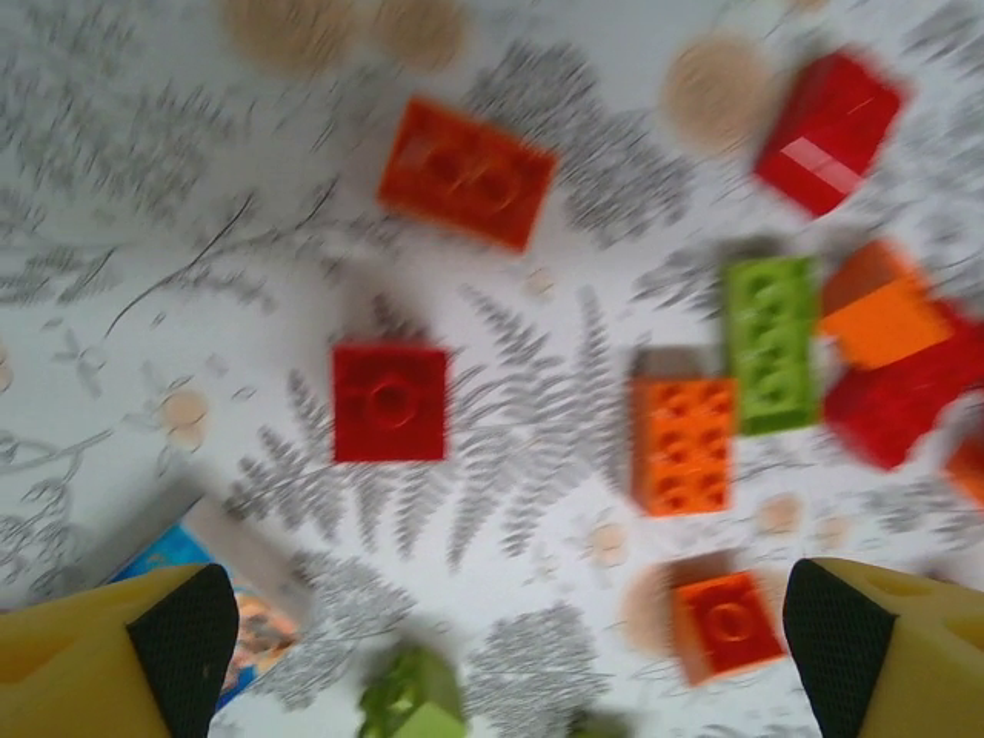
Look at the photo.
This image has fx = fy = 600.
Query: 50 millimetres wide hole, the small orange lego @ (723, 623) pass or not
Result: Yes.
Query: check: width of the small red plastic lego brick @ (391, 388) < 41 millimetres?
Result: Yes.
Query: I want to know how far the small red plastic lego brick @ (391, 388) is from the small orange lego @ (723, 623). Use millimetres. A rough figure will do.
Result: 153 millimetres.
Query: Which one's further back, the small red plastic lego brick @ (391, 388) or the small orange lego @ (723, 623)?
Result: The small orange lego.
